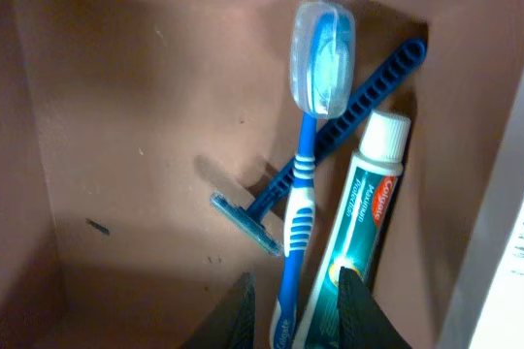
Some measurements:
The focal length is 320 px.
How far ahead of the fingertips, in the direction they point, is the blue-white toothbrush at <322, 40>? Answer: approximately 4.2cm
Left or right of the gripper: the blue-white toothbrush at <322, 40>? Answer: right
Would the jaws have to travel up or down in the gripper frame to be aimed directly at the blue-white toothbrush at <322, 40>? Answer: up
